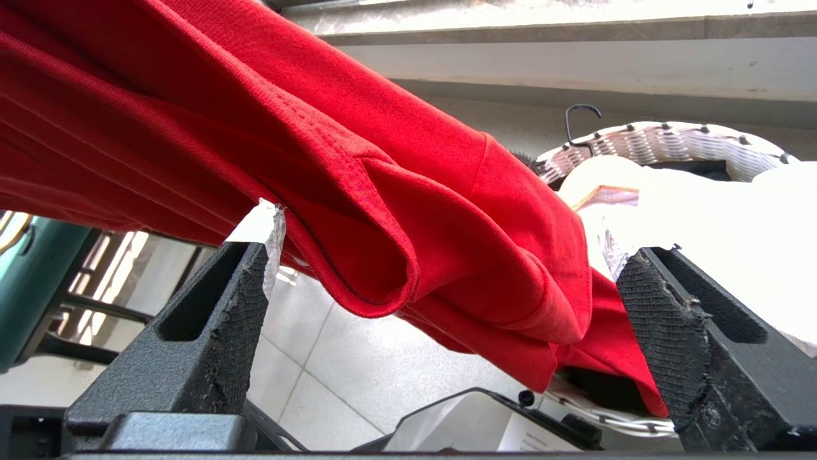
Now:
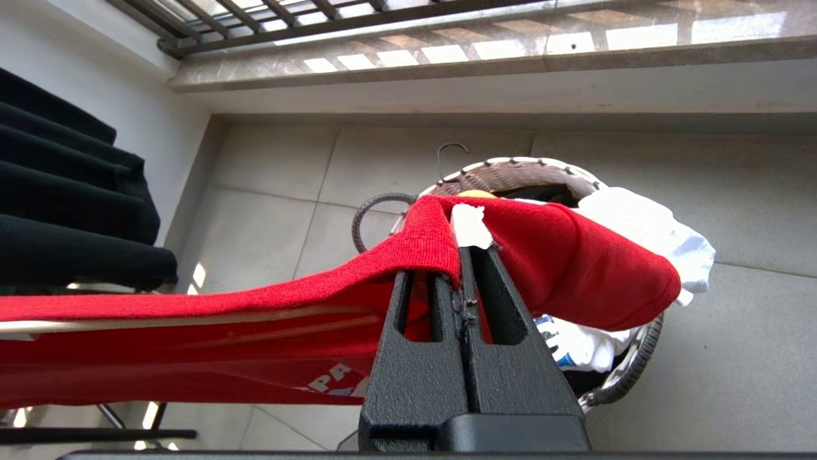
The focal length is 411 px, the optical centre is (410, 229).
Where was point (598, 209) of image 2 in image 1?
[786, 186]
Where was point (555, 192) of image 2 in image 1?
[710, 169]
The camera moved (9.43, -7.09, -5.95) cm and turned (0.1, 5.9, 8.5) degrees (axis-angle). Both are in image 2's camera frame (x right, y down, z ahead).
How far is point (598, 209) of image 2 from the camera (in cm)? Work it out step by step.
In image 1: (786, 186)
Lens distortion: small
Without the rotation = (786, 186) rotated by (-0.1, -5.9, -8.5) degrees = (706, 142)
Disparity in x = 706 - 598 = 108 px
Pixels from centre = 706 - 410 = 296 px
Depth = (focal length · move right - pixels from centre · move ahead) / disparity = (411 · 9.43 - 296 · (-5.95)) / 108 = (3875.73 - (-1761.2)) / 108 = 5636.93 / 108 = 52.2 cm
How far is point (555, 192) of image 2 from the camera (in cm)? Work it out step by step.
In image 1: (710, 169)
Lens distortion: small
Without the rotation = (710, 169) rotated by (-0.1, -5.9, -8.5) degrees = (639, 136)
Disparity in x = 639 - 555 = 84 px
Pixels from centre = 639 - 410 = 229 px
Depth = (focal length · move right - pixels from centre · move ahead) / disparity = (411 · 9.43 - 229 · (-5.95)) / 84 = (3875.73 - (-1362.55)) / 84 = 5238.28 / 84 = 62.4 cm
